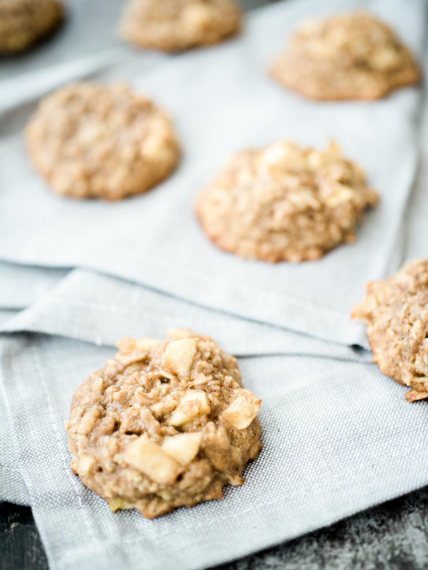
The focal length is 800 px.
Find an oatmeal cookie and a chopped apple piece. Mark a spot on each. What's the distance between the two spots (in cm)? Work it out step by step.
Oatmeal cookie: at (163, 424), depth ≈ 26.5 cm
Chopped apple piece: at (152, 460), depth ≈ 25.3 cm
Difference in the image plane ≈ 1.0 cm
Depth difference = 26.5 − 25.3 = 1.2 cm
Straight-line distance = √(difference in the image plane² + depth difference²) = √(1.0² + 1.2²) = 1.6 cm
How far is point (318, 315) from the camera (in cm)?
31.6
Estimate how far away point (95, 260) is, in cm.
33.7
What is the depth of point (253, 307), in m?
0.322
